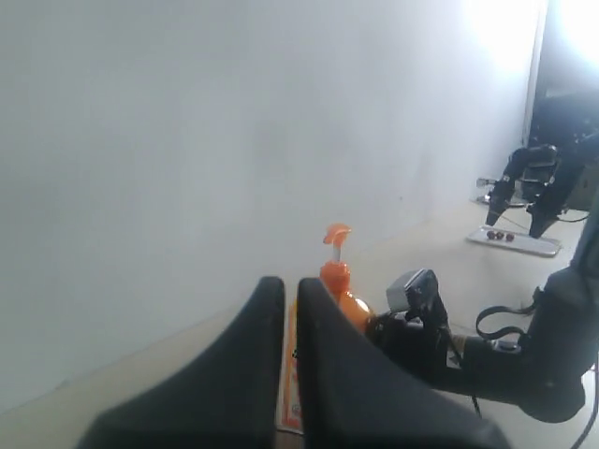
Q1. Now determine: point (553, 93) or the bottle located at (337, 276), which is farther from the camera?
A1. point (553, 93)

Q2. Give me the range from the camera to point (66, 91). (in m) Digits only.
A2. 0.611

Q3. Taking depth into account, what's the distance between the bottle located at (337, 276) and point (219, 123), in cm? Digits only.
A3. 42.2

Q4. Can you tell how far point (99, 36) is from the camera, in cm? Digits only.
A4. 63.0

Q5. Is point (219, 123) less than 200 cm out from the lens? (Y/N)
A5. Y

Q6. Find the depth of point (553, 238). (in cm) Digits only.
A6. 144.5

